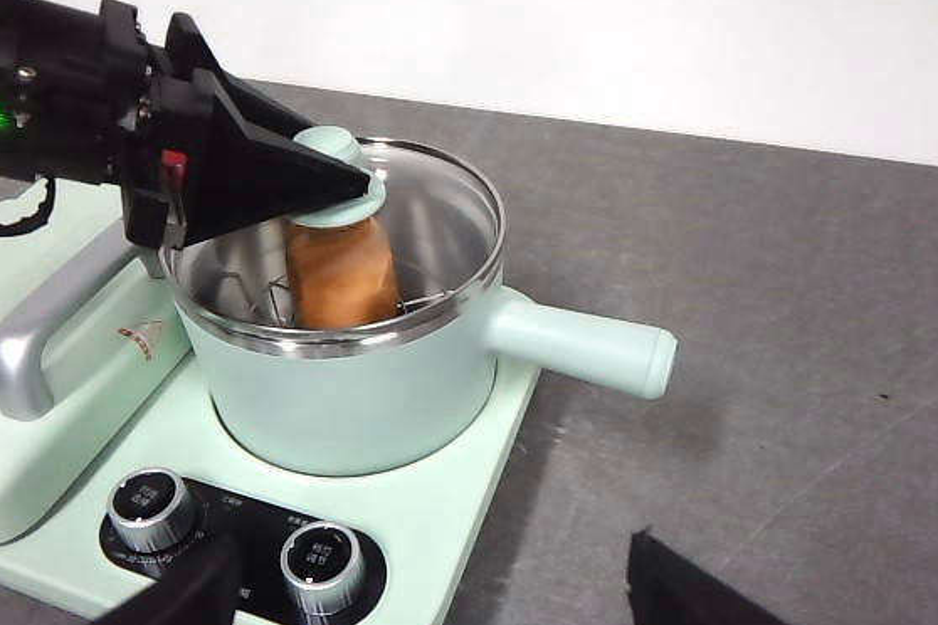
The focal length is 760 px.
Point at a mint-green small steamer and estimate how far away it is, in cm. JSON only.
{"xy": [347, 402], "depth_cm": 32.5}
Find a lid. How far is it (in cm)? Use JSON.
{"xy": [333, 141], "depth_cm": 32.3}
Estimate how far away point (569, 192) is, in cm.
63.2
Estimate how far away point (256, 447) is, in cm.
36.7
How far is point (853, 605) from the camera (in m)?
0.366
